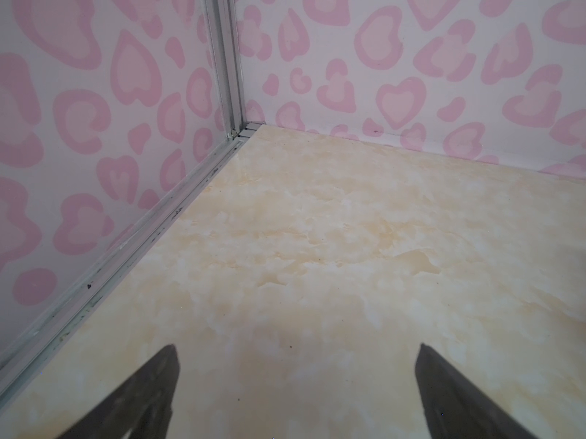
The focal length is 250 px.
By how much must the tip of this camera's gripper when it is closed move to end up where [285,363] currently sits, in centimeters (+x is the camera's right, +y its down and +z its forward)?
(-0.5, 4.9, 8.8)

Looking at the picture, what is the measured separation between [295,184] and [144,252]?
0.188 meters

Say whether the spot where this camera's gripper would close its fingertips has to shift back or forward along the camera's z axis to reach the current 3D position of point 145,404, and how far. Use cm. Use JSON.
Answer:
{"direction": "back", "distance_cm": 1.9}

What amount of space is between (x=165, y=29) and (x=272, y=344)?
0.376m

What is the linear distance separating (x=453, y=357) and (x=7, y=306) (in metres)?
0.381

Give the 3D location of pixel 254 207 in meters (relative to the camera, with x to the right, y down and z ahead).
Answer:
(-0.046, -0.013, 0.299)

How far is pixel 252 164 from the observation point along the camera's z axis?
1.186 feet

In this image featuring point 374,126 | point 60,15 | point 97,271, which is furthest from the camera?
point 374,126

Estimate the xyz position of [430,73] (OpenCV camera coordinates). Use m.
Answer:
(0.202, -0.201, 0.359)

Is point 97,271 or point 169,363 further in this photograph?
point 97,271

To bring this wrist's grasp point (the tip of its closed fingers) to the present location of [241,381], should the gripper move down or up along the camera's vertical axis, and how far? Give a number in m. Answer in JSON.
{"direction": "down", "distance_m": 0.056}

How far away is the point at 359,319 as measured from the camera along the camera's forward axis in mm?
205

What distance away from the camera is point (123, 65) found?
0.917 feet

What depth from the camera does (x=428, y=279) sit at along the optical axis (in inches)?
9.13

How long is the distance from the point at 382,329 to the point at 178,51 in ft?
1.347

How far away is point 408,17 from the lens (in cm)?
33.0

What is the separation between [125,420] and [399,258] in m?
0.239

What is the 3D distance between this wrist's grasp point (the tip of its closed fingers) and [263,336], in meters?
0.110

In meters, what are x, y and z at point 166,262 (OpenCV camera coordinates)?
(-0.124, 0.039, 0.242)

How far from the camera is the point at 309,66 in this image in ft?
1.330

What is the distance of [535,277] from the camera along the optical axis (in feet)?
0.773

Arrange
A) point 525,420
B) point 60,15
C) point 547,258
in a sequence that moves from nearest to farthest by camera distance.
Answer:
point 525,420 < point 60,15 < point 547,258

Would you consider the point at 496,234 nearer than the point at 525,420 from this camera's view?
No

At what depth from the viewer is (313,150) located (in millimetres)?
392

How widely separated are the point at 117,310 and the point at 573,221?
1.616ft

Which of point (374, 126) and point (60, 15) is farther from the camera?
point (374, 126)

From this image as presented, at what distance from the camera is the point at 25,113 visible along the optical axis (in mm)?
211
